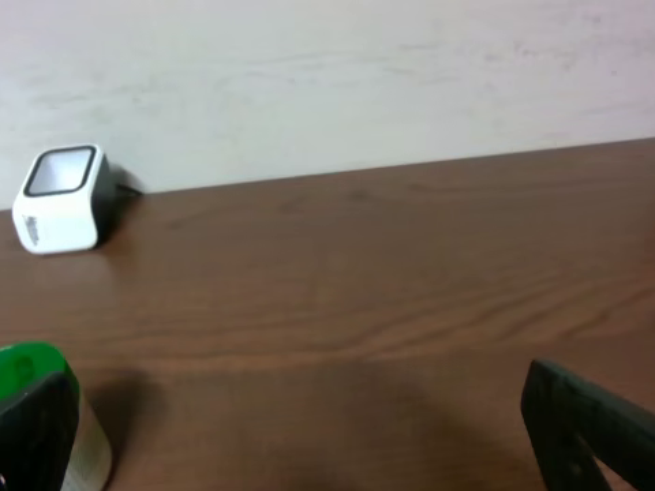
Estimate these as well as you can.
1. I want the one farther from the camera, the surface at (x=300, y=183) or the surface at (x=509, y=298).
The surface at (x=300, y=183).
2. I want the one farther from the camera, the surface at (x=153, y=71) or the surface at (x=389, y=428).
The surface at (x=153, y=71).
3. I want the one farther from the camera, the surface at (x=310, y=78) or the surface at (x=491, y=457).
The surface at (x=310, y=78).
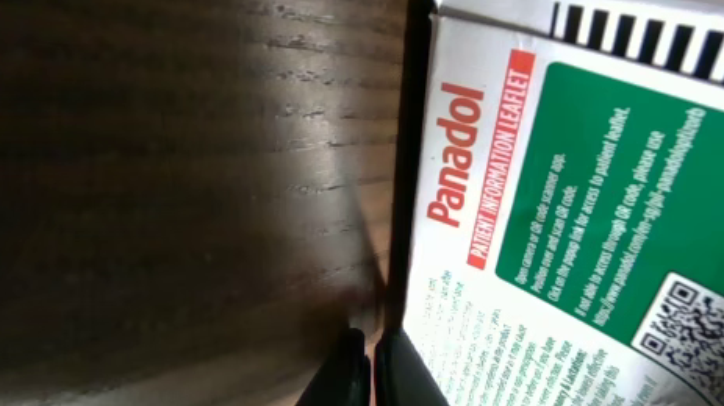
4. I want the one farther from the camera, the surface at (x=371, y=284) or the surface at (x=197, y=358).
The surface at (x=371, y=284).
